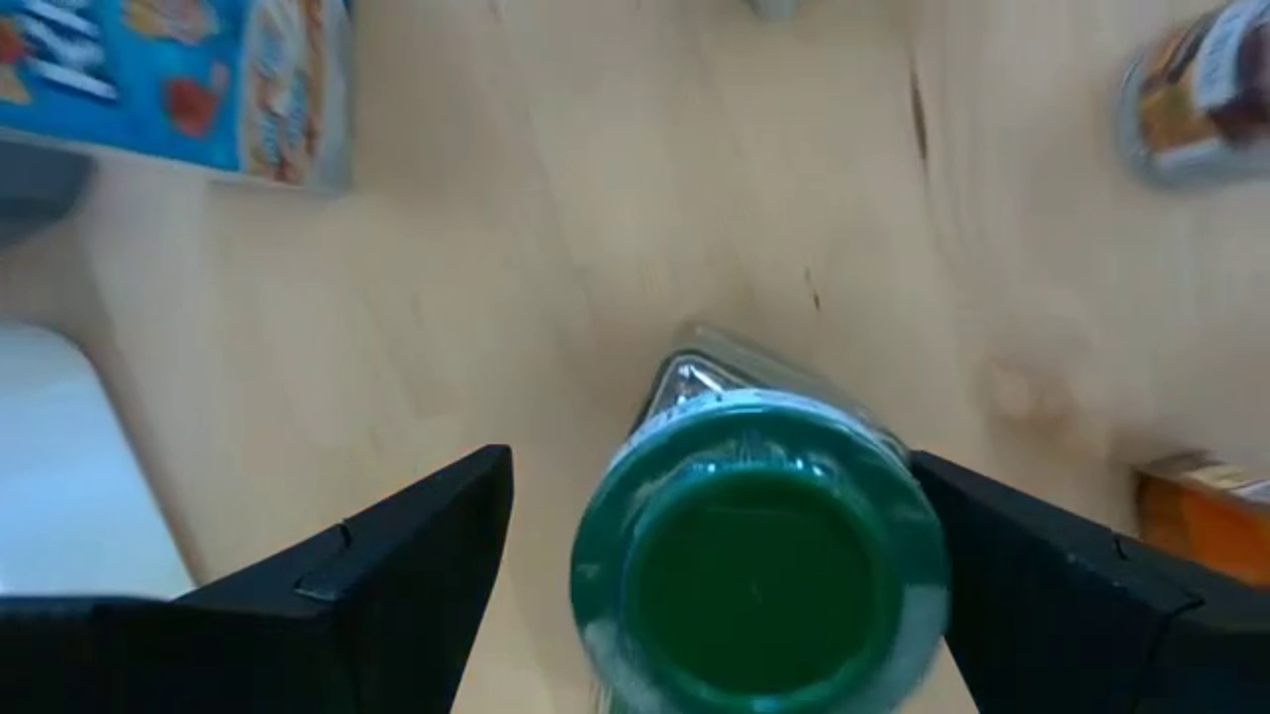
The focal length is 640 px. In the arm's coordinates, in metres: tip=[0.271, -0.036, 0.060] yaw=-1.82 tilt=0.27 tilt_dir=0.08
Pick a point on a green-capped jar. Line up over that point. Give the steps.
Green-capped jar: pixel (757, 566)
Going straight down, the gripper lands at: (700, 475)
Offset right in the picture ≈ 0.007 m
Offset up in the picture ≈ -0.001 m
Picture right, in the arm's axes = (cos(yaw), sin(yaw)) = (cos(-1.82), sin(-1.82)) = (-0.247, -0.969)
Picture up, in the arm's axes = (-sin(yaw), cos(yaw)) = (0.969, -0.247)
Move = offset right · picture right + offset up · picture up = 0.007 · (-0.247, -0.969) + (-0.001) · (0.969, -0.247) = (-0.003, -0.007) m
Target = tip + move = (0.271, -0.036) + (-0.003, -0.007) = (0.268, -0.043) m
Length of the move = √((-0.003)² + (-0.007)²) = 0.008 m
Lined up already (within 0.02 m)? 0.008 < 0.02, so yes
